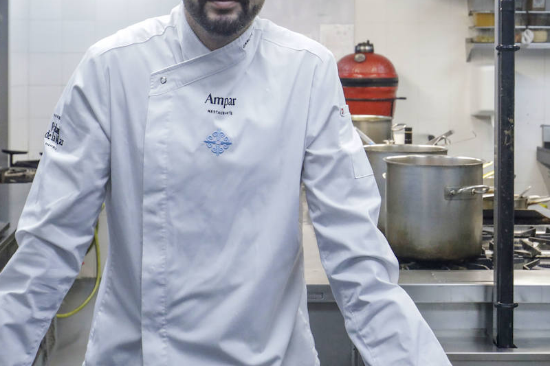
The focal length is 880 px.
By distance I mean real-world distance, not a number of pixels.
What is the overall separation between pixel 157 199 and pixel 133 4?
4.74 meters

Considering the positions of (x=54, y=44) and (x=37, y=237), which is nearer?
(x=37, y=237)

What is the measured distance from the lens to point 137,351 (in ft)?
5.13

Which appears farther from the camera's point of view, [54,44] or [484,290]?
[54,44]

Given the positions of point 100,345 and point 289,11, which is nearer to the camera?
point 100,345

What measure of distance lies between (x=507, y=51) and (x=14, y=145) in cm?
460

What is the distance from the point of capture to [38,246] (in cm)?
140

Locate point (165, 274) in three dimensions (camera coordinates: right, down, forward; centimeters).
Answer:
(-19, 16, 150)

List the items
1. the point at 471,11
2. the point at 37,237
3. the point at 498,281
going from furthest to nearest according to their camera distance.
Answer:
the point at 471,11
the point at 498,281
the point at 37,237

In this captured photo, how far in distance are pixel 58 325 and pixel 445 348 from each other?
128 inches

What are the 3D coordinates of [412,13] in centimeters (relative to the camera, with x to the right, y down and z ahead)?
(97, -119, 609)

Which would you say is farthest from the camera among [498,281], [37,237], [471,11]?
[471,11]

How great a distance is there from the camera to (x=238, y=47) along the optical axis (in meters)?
1.53

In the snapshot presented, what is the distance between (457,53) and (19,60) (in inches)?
119

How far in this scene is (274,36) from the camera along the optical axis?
1.61 meters

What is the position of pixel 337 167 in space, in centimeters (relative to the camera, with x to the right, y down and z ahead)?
(11, -3, 153)

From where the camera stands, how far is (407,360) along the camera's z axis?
4.30 ft

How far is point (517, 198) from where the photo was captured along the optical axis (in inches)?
119

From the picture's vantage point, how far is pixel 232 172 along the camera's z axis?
1.51m

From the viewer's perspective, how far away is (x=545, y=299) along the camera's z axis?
2.08 metres

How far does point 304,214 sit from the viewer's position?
135 inches

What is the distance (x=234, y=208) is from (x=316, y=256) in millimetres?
985

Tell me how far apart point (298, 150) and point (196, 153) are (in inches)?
7.2
